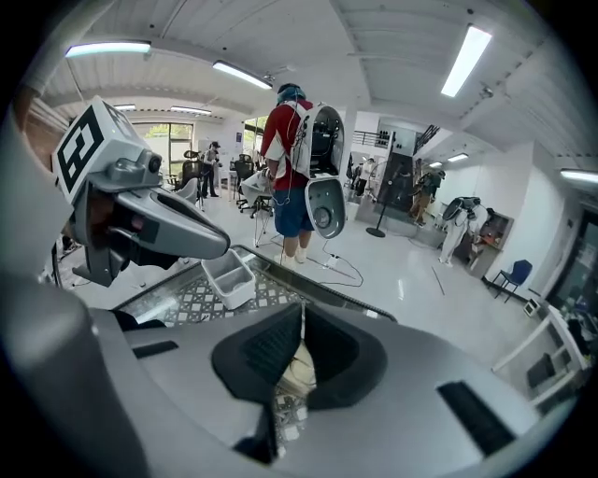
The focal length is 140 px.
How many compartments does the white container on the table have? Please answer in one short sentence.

The white container has two compartments.

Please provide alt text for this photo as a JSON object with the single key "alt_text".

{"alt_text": "Fisheye view past dark gripper jaws toward a patterned table, with people standing in a bright white workspace."}

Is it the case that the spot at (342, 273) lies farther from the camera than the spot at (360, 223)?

nope

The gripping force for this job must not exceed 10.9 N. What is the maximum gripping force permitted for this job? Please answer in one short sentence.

The maximum permitted gripping force is 10.9 N.

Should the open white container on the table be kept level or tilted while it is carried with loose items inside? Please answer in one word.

Level

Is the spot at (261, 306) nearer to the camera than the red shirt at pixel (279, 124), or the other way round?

the spot at (261, 306)

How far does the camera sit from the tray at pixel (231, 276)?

about 0.33m

